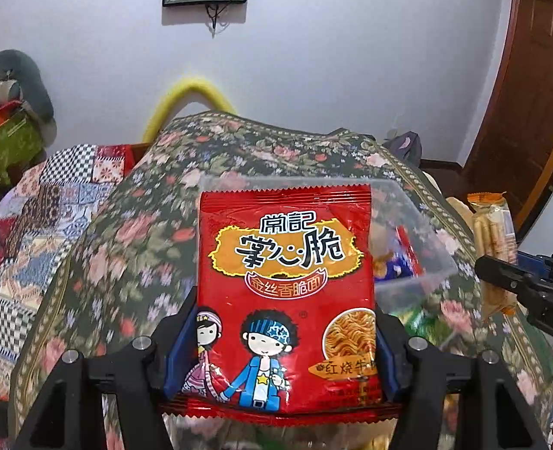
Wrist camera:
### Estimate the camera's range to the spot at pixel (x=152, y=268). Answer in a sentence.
It's roughly 0.270 meters from the lens.

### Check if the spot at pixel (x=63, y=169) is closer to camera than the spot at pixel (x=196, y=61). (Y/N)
Y

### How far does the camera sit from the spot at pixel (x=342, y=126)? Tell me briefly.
About 1.529 meters from the camera.

